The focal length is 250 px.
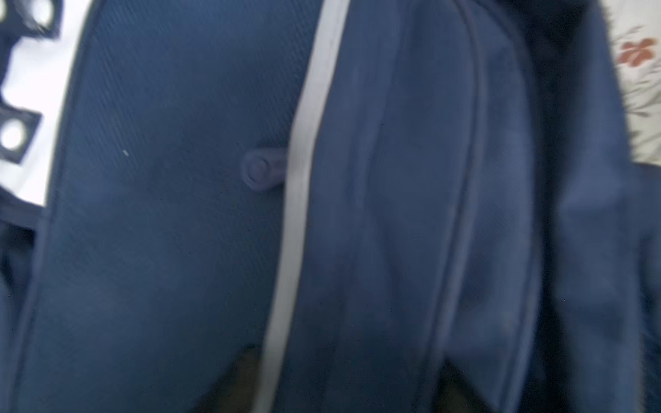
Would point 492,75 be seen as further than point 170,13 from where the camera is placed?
No

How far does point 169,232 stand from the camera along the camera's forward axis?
0.359 ft

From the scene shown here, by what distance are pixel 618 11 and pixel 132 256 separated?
0.27 metres

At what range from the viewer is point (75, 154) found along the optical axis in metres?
0.11

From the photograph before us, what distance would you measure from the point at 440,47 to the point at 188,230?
0.371 feet

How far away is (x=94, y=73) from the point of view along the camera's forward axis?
0.11m

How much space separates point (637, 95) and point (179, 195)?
225 mm

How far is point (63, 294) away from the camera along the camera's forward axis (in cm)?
11.3

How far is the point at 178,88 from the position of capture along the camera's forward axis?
10.8 centimetres

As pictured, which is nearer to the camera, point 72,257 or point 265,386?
point 265,386

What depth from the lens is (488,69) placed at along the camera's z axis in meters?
0.08

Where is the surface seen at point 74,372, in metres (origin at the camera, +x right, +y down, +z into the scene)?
(-0.112, 0.068, 0.113)

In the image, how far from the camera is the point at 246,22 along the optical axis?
0.329 feet

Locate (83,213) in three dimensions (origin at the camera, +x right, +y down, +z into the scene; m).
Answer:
(-0.108, 0.003, 0.114)

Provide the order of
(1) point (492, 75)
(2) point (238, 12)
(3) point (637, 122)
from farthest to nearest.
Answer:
(3) point (637, 122) > (2) point (238, 12) > (1) point (492, 75)

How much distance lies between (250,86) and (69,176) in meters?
0.09

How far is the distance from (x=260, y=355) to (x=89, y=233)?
91mm

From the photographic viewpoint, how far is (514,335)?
0.282ft

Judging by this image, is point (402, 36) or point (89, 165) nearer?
point (402, 36)

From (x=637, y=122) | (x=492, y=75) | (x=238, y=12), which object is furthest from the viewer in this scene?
(x=637, y=122)

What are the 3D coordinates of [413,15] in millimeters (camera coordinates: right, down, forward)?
(27, -57, 81)

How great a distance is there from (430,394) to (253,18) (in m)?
0.14

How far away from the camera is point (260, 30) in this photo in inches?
3.87
